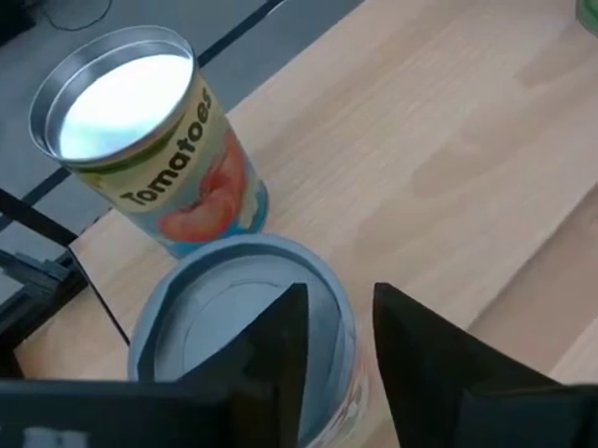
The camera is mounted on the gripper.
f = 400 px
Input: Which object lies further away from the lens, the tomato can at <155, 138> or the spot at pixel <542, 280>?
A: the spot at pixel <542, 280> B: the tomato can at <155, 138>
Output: A
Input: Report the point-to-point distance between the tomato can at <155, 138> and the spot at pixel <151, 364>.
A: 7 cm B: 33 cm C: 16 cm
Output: A
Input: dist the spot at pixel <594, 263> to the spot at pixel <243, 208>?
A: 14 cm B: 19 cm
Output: B
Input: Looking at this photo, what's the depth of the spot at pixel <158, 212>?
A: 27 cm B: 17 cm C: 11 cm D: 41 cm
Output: B
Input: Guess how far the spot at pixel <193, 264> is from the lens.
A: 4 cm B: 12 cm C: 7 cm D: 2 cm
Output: B
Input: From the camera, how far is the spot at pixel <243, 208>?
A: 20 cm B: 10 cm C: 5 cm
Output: A
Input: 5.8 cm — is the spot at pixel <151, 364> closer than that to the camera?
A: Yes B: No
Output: B
